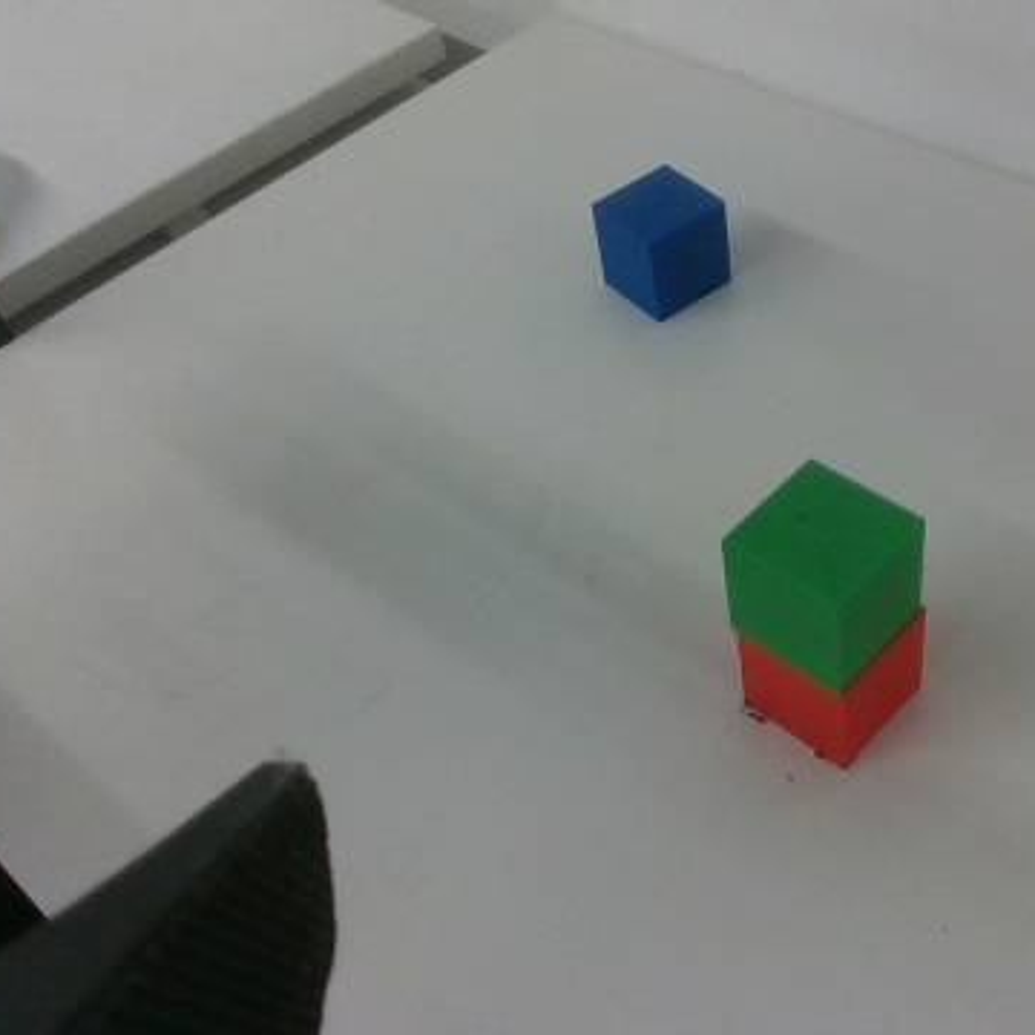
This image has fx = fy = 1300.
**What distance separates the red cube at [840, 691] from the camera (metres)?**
0.455 metres

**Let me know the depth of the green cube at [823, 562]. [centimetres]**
43.1 centimetres

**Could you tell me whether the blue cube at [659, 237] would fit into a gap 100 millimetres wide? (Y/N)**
Y

